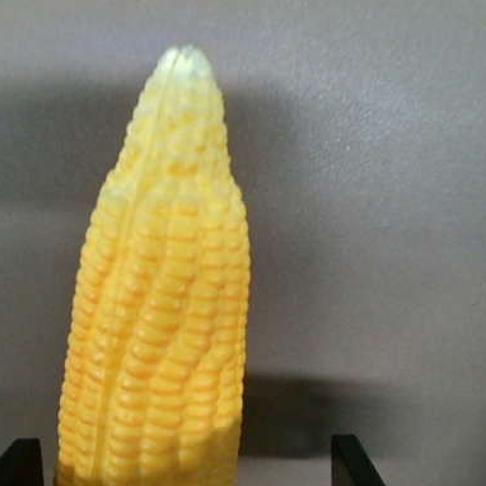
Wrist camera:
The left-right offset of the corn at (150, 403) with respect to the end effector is 0.5cm to the left.
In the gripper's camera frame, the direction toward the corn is up.
